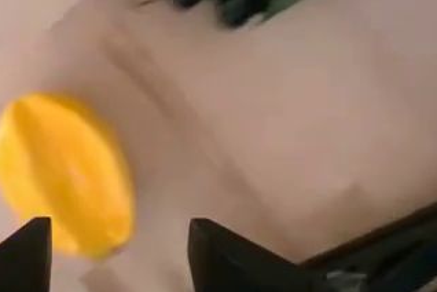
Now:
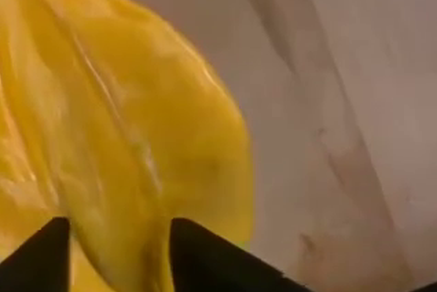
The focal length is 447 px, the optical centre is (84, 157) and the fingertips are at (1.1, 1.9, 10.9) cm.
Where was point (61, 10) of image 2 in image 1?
[35, 111]
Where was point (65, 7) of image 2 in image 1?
[36, 110]
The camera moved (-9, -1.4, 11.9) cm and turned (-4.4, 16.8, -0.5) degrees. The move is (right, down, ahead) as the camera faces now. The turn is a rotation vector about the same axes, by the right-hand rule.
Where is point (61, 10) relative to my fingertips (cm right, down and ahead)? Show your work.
Same point in image 1: (35, 111)
Lens distortion: small
Without the rotation = (35, 111) rotated by (4.4, -16.8, 0.5) degrees = (-107, 69)
Parallax in x = -107 − 61 = -168 px
Pixels from centre = -107 − 84 = -191 px
Depth = (focal length × move right − pixels from centre × move ahead) ÷ parallax = (447 × (-9) − (-191) × 11.9) ÷ (-168) = (-4023 − (-2272.9)) ÷ (-168) = -1750.1 ÷ (-168) = 10.4 cm
Right of the camera = (x − centre x) × depth ÷ focal length = (61 − 84) × 10.4 ÷ 447 = -0.5 cm
Down from the camera = (y − centre y) × depth ÷ focal length = (10 − 157) × 10.4 ÷ 447 = -3.4 cm
Offset = (right, down, depth) − fingertips = (-0.5, -3.4, 10.4) − (1.1, 1.9, 10.9) = (-1.6, -5.3, -0.5) cm
If I closed now, would that point be between the fingertips? no
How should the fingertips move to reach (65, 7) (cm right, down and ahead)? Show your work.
Same point in image 1: (36, 110)
Lens distortion: small
Without the rotation = (36, 110) rotated by (4.4, -16.8, 0.5) degrees = (-106, 68)
Parallax in x = -106 − 65 = -171 px
Pixels from centre = -106 − 84 = -190 px
Depth = (focal length × move right − pixels from centre × move ahead) ÷ parallax = (447 × (-9) − (-190) × 11.9) ÷ (-171) = (-4023 − (-2261)) ÷ (-171) = -1762 ÷ (-171) = 10.3 cm
Right of the camera = (x − centre x) × depth ÷ focal length = (65 − 84) × 10.3 ÷ 447 = -0.4 cm
Down from the camera = (y − centre y) × depth ÷ focal length = (7 − 157) × 10.3 ÷ 447 = -3.5 cm
Offset = (right, down, depth) − fingertips = (-0.4, -3.5, 10.3) − (1.1, 1.9, 10.9) = (-1.5, -5.4, -0.6) cm
If I closed now, would that point be between the fingertips? no
